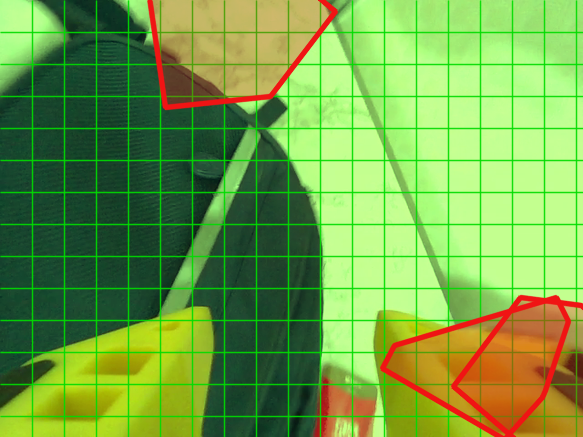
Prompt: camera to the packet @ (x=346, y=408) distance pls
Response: 35.1 centimetres, roughly.

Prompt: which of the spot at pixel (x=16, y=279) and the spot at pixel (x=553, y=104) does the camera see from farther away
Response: The spot at pixel (x=553, y=104) is the farther one.

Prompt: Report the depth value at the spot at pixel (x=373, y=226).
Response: The camera is 48.1 centimetres from the spot at pixel (x=373, y=226).

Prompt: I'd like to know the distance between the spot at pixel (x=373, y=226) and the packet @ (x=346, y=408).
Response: roughly 22.7 centimetres

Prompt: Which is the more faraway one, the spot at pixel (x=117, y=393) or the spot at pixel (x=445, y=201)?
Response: The spot at pixel (x=445, y=201) is deeper.

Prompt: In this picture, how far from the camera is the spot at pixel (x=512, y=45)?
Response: The spot at pixel (x=512, y=45) sits about 44.4 centimetres away.

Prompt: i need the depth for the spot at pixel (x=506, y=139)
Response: 47.1 centimetres or so.

